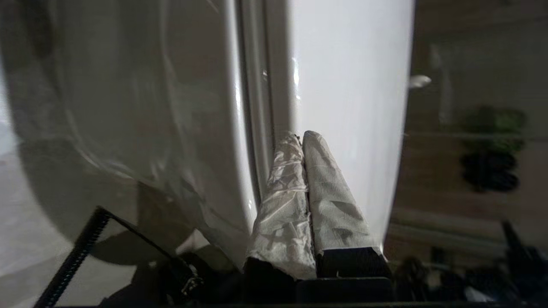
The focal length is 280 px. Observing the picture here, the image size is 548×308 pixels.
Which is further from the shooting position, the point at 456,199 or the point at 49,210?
the point at 456,199

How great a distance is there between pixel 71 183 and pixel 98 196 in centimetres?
4.9

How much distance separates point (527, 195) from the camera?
51.50 inches

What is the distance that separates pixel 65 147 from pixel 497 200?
5.681 feet

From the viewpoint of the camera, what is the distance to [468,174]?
1451 millimetres

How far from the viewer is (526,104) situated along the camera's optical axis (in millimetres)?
1328

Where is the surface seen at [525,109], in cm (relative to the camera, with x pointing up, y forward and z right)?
(24.0, 133.0, 120.2)

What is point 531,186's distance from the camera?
1300mm

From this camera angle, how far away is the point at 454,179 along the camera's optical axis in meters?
1.489

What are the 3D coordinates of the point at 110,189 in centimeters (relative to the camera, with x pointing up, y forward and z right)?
(-5.9, 53.6, -31.9)

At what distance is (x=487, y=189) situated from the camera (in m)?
1.398

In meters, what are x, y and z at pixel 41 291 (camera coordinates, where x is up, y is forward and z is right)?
(-0.215, 0.450, -0.381)

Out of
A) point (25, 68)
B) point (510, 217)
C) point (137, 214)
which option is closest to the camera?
point (25, 68)

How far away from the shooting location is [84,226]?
0.497 meters

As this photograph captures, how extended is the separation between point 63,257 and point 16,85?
29.2 centimetres

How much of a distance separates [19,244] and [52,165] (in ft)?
0.426

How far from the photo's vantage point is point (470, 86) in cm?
145.7

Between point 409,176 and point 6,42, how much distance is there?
1.715 meters

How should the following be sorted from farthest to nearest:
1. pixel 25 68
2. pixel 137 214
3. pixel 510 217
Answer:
pixel 510 217 > pixel 137 214 > pixel 25 68

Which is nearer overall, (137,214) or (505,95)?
(137,214)

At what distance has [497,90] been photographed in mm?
1392

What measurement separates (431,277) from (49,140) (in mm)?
781

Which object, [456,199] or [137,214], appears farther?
[456,199]
